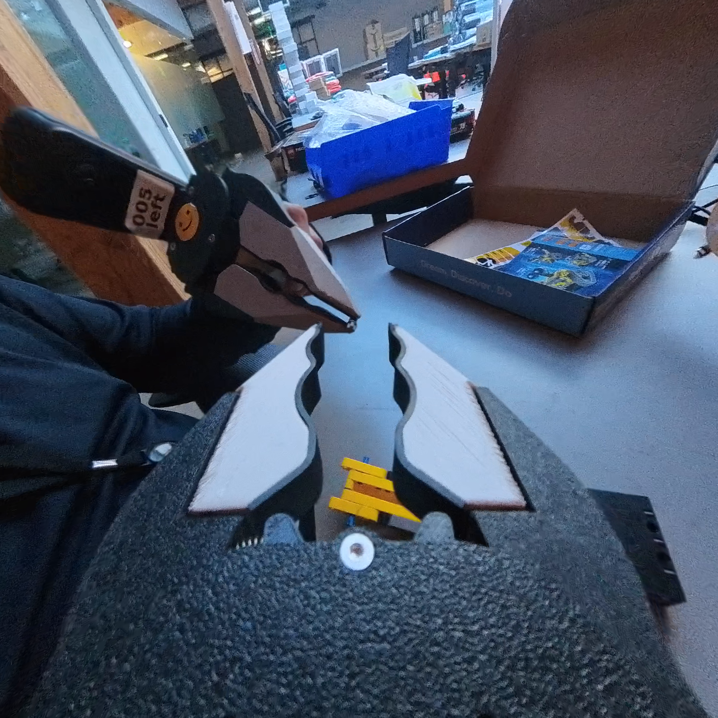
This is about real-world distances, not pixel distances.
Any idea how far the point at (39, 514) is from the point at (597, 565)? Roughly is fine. About 31cm
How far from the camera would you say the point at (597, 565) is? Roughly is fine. About 5cm
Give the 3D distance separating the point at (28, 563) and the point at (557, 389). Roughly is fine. About 43cm
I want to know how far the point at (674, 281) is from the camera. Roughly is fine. About 36cm
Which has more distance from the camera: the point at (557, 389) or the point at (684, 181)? The point at (684, 181)
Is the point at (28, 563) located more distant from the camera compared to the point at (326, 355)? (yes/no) No
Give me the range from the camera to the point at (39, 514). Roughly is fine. About 20cm
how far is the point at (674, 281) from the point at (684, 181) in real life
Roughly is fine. About 12cm
